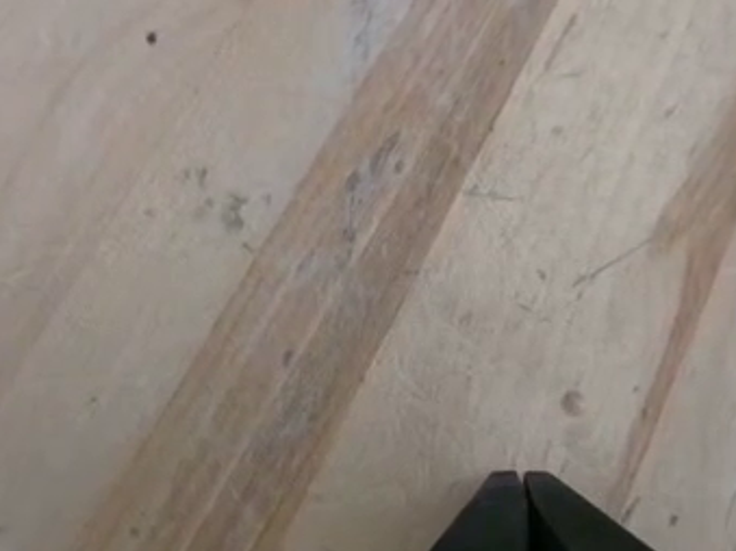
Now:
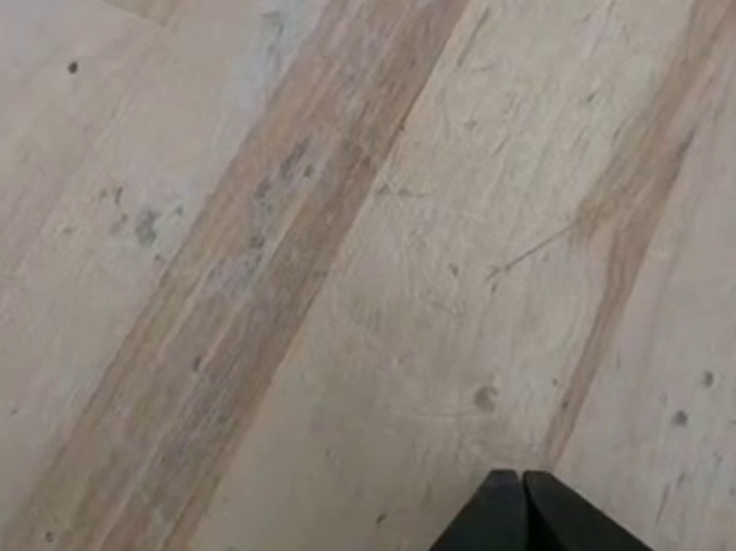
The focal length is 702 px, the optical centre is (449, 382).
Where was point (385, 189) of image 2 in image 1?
[474, 190]
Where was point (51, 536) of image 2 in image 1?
[133, 532]
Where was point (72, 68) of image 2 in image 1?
[151, 38]
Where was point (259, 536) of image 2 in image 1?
[350, 535]
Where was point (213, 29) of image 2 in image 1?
[304, 11]
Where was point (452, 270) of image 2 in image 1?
[540, 274]
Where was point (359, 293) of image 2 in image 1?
[450, 293]
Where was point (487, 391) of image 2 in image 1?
[573, 396]
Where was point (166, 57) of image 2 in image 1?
[254, 36]
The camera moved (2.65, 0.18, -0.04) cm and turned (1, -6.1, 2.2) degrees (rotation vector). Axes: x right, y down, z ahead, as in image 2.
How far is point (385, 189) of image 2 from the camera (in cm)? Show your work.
Same point in image 1: (474, 190)
Lens distortion: small
Without the rotation = (474, 190) rotated by (-1, 6.1, -2.2) degrees = (542, 199)
Disparity in x = 542 - 385 = 157 px
Pixels from centre = 542 - 449 = 93 px
Depth = (focal length * move right - pixels from centre * move ahead) / disparity = (702 * 2.65 - 93 * (-0.04)) / 157 = (1860.3 - (-3.72)) / 157 = 1864.02 / 157 = 11.9 cm
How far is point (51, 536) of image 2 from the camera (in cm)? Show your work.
Same point in image 1: (133, 532)
Lens distortion: small
Without the rotation = (133, 532) rotated by (-1, 6.1, -2.2) degrees = (224, 549)
Disparity in x = 224 - 51 = 173 px
Pixels from centre = 224 - 449 = -225 px
Depth = (focal length * move right - pixels from centre * move ahead) / disparity = (702 * 2.65 - (-225) * (-0.04)) / 173 = (1860.3 - 9) / 173 = 1851.3 / 173 = 10.7 cm
